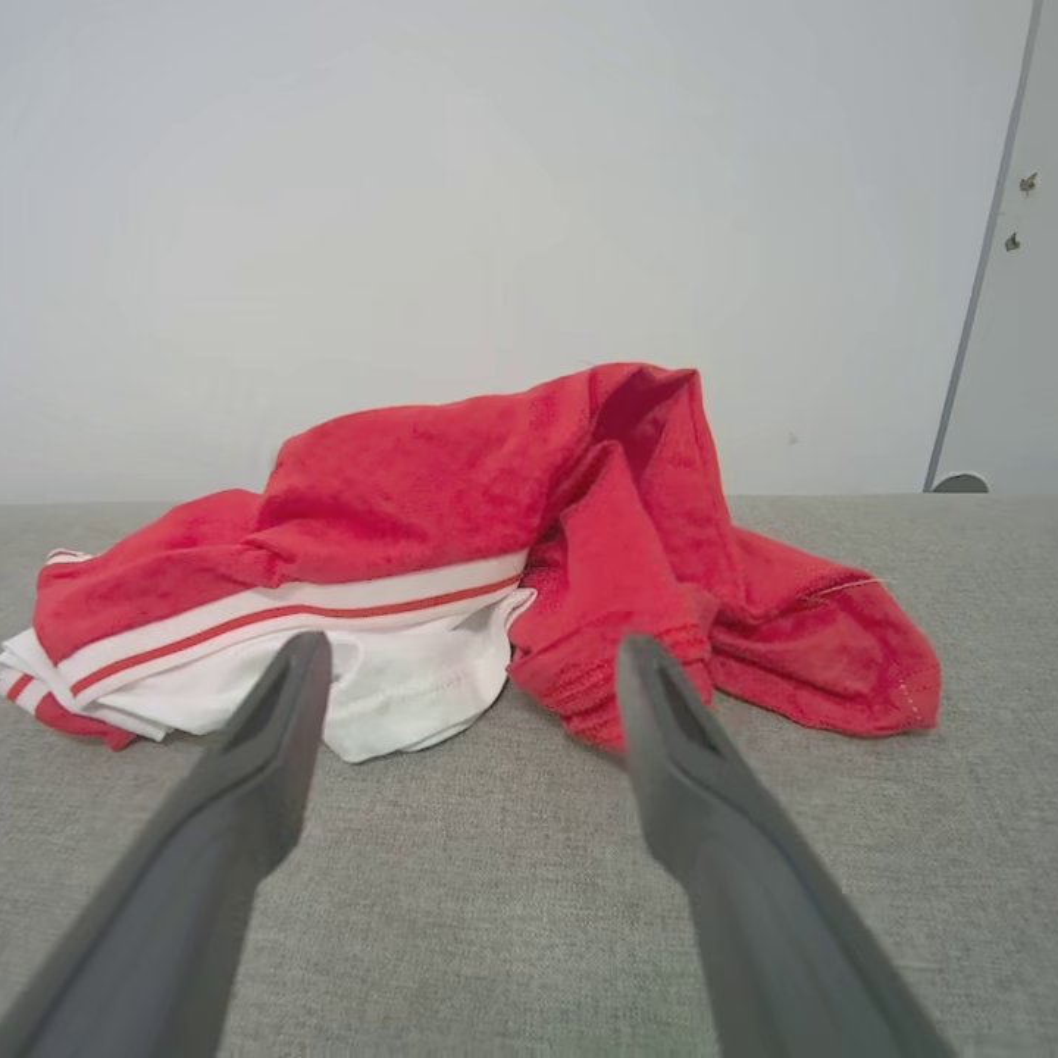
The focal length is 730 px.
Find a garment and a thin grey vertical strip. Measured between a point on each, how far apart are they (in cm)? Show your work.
Garment: pixel (520, 509), depth ≈ 24.5 cm
Thin grey vertical strip: pixel (939, 431), depth ≈ 54.2 cm
Difference across the image ≈ 34.6 cm
Depth difference = 54.2 - 24.5 = 29.7 cm
Distance = √(difference across the image² + depth difference²) = √(34.6² + 29.7²) = 45.6 cm
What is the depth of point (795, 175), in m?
0.45
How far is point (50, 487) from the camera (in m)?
0.64
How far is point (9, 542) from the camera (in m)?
0.41
